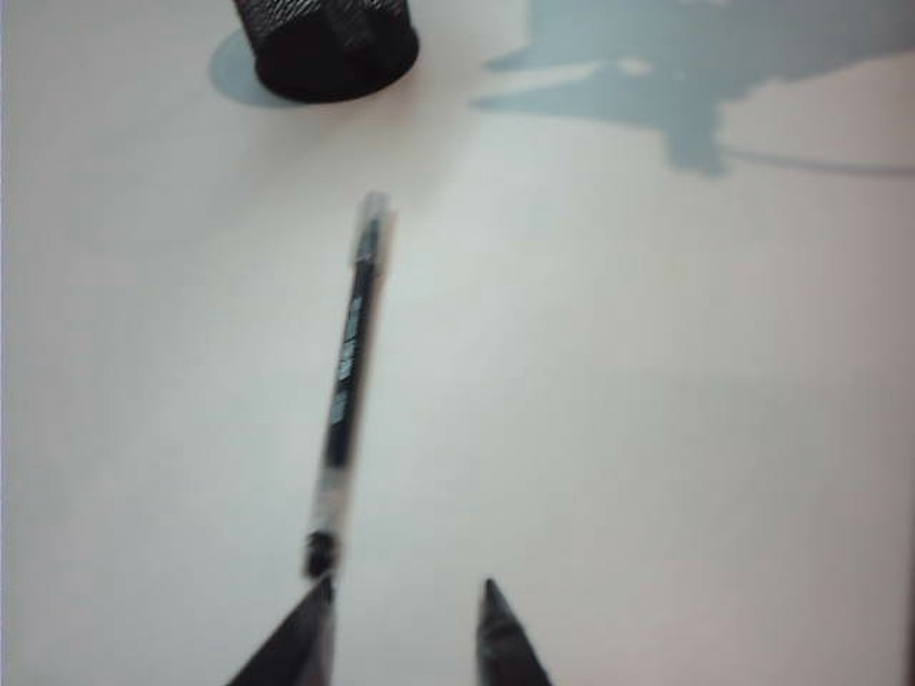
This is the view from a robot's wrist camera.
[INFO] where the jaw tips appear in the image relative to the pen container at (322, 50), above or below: below
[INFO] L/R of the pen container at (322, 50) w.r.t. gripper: left
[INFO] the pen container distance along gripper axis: 263 mm
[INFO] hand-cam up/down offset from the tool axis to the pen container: 52 mm up
